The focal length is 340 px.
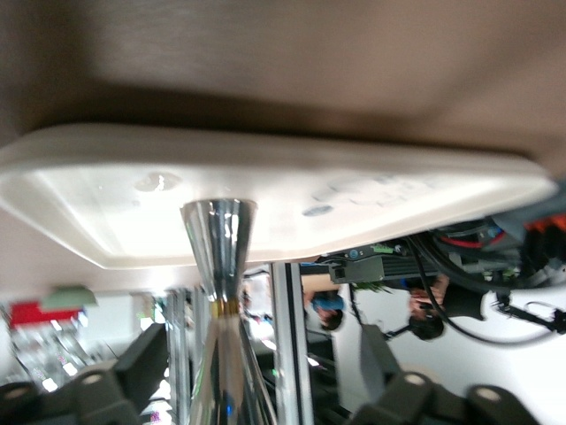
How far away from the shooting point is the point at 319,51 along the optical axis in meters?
0.068

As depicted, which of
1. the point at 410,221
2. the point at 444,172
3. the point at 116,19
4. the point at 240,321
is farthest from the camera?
the point at 410,221

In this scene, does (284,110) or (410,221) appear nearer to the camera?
(284,110)

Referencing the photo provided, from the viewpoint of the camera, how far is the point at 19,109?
0.079m

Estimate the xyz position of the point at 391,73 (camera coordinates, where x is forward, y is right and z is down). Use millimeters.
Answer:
(77, 24, -32)

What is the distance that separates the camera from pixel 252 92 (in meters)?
0.080

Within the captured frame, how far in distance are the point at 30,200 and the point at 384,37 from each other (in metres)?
0.119

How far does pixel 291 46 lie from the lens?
0.066 m

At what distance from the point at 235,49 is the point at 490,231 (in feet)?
1.182

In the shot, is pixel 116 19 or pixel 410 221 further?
pixel 410 221

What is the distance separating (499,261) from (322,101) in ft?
1.303

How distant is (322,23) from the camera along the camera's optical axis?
6.0cm

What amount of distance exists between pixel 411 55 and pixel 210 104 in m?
0.047

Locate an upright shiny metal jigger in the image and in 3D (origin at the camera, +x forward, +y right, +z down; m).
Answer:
[219,257], at (0.171, -0.033, 0.020)

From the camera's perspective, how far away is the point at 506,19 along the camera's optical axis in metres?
0.063

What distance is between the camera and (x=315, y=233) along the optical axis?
0.300 meters

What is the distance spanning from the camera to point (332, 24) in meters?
0.061

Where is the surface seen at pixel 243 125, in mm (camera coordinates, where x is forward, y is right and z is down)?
(96, -12, -25)
